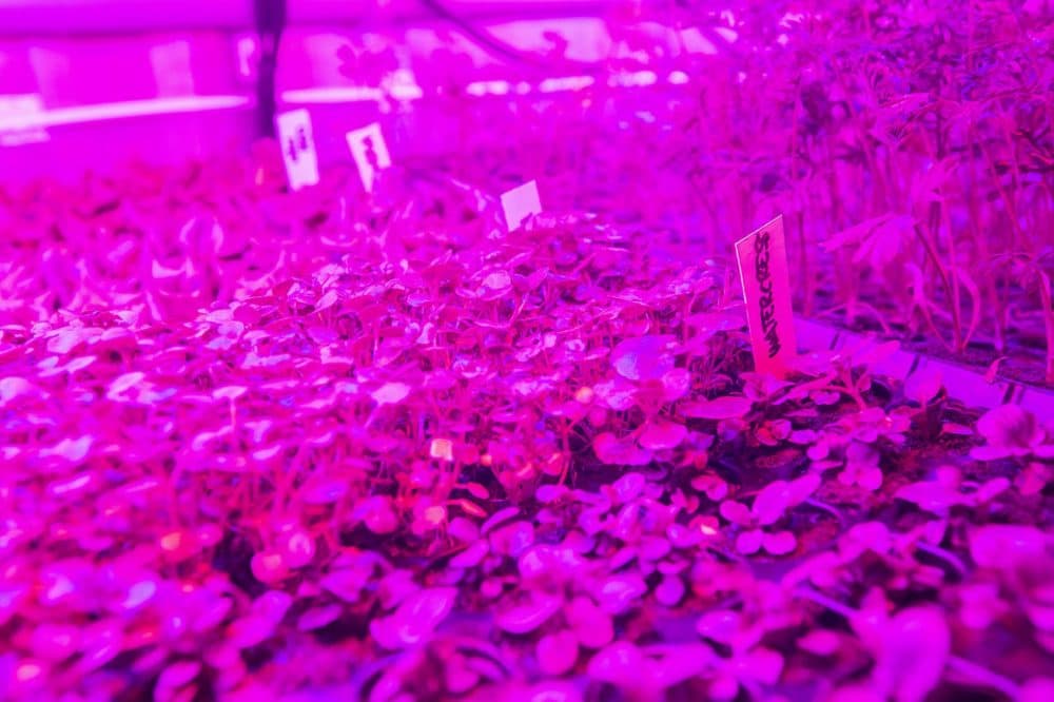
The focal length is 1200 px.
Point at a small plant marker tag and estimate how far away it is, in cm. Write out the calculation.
Location: (767, 297)
Edges: (761, 228), (776, 375)
Span in the image = √((776 − 761)² + (375 − 228)²) = 148 px
Actual span ≈ 6.8 cm
Distance from the camera = focal length × actual span ÷ span in the image = 1200 × 6.8 ÷ 148 = 55.1 cm
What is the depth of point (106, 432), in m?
0.50
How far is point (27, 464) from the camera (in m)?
0.50
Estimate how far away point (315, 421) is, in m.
0.51
